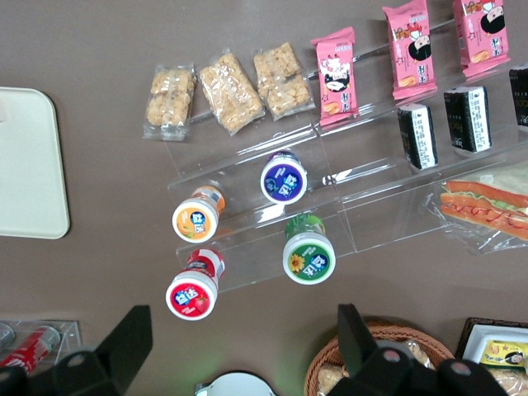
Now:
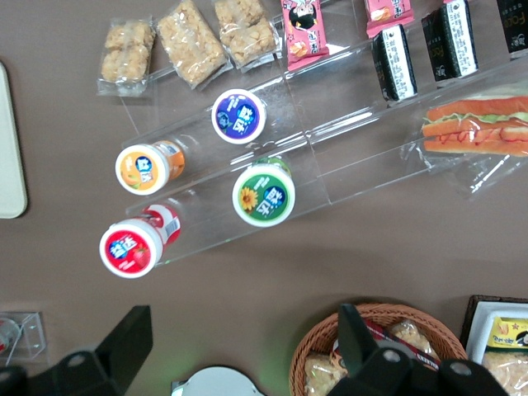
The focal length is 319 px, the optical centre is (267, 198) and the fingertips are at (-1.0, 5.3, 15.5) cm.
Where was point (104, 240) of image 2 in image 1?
[170, 290]
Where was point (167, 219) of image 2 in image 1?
[216, 264]
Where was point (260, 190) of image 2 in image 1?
[307, 257]
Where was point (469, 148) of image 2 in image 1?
[480, 221]
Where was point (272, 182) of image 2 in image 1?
[317, 251]
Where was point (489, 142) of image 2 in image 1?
[498, 222]
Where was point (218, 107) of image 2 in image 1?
[266, 174]
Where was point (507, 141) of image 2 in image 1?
[514, 226]
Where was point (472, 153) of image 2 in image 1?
[483, 226]
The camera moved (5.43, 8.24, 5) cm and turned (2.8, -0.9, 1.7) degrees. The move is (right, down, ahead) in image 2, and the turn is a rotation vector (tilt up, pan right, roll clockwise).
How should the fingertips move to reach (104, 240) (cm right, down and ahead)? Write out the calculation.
Same point in image 1: (170, 290)
Lens distortion: small
Corrected for the turn = (170, 290) rotated by (-2.8, 0.9, -1.7) degrees = (177, 309)
Disparity in x = 177 - 104 = 73 px
Pixels from centre = 177 - 267 = -90 px
Depth = (focal length × move right - pixels from centre × move ahead) / disparity = (319 × 5.43 - (-90) × 5) / 73 = (1732.17 - (-450)) / 73 = 2182.17 / 73 = 29.9 cm
Right of the camera = (x - centre x) × depth / focal length = (104 - 267) × 29.9 / 319 = -15.3 cm
Down from the camera = (y - centre y) × depth / focal length = (240 - 198) × 29.9 / 319 = 3.9 cm
From the fingertips = (right, down, depth) - fingertips = (-15.3, 3.9, 29.9) - (-1.0, 5.3, 15.5) = (-14.3, -1.4, 14.4) cm
Between the fingers? no
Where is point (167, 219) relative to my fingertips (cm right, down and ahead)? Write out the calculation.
Same point in image 1: (216, 264)
Lens distortion: small
Corrected for the turn = (216, 264) rotated by (-2.8, 0.9, -1.7) degrees = (223, 282)
Disparity in y = 282 - 219 = 63 px
Pixels from centre = 282 - 198 = 84 px
Depth = (focal length × move down - pixels from centre × move ahead) / disparity = (319 × 8.24 - 84 × 5) / 63 = (2628.56 - 420) / 63 = 2208.56 / 63 = 35.1 cm
Right of the camera = (x - centre x) × depth / focal length = (167 - 267) × 35.1 / 319 = -11.0 cm
Down from the camera = (y - centre y) × depth / focal length = (219 - 198) × 35.1 / 319 = 2.3 cm
From the fingertips = (right, down, depth) - fingertips = (-11.0, 2.3, 35.1) - (-1.0, 5.3, 15.5) = (-10.0, -3.0, 19.6) cm
Between the fingers? no
